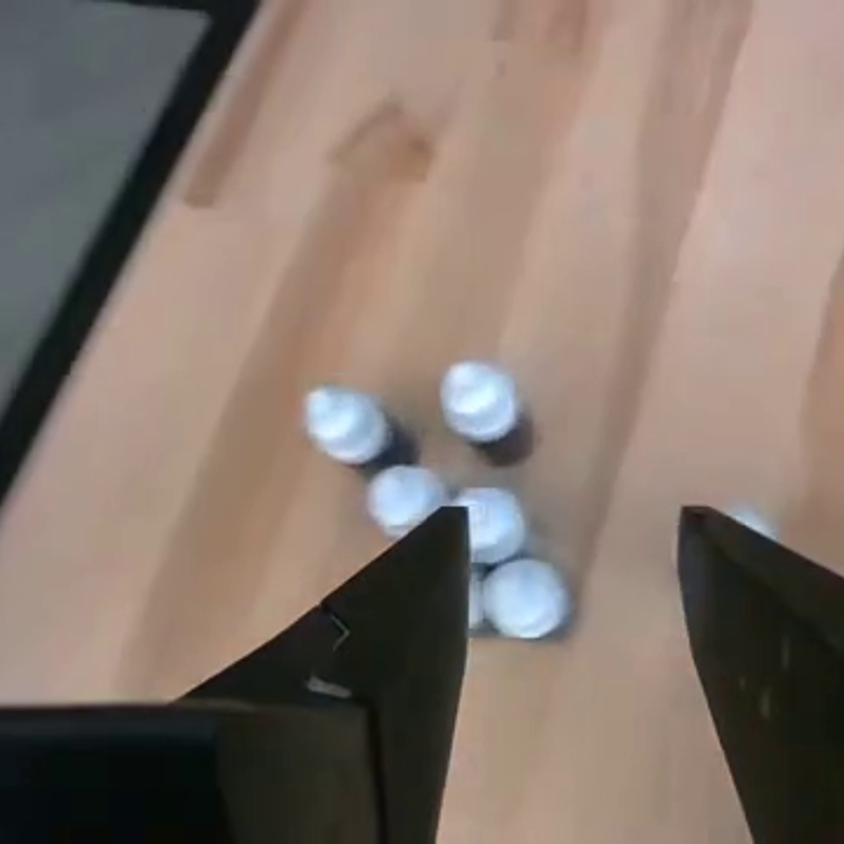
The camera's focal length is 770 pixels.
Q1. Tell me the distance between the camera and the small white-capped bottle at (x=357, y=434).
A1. 19.2 centimetres

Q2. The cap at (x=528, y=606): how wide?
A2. 1.9 centimetres

